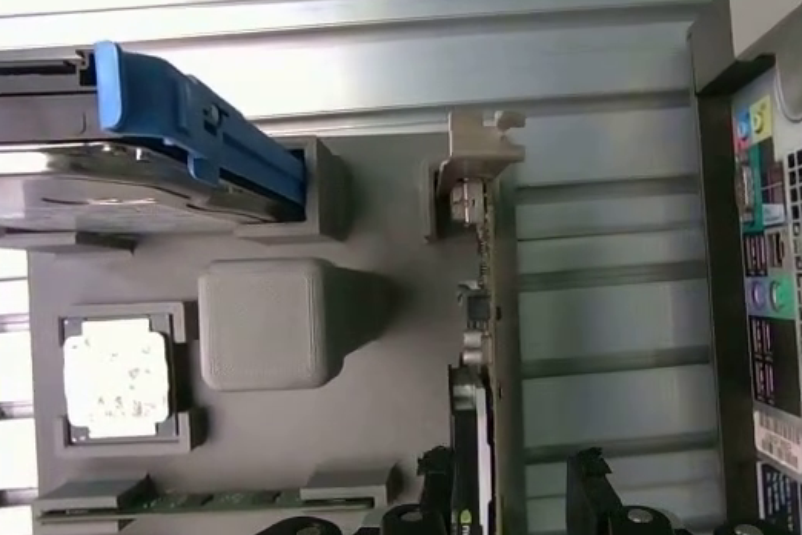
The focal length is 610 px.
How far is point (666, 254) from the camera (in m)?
0.277
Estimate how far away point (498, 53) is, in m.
0.276
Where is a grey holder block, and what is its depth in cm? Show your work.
Position in the image: (281, 320)
Endpoints: (296, 259), (296, 388)
Size in pixels = 388 - 259 = 129 px
True size ≈ 2.8 cm
Distance from the camera = focal length × true size / size in pixels = 610 × 2.8 / 129 = 13.2 cm
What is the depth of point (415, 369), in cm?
27.2
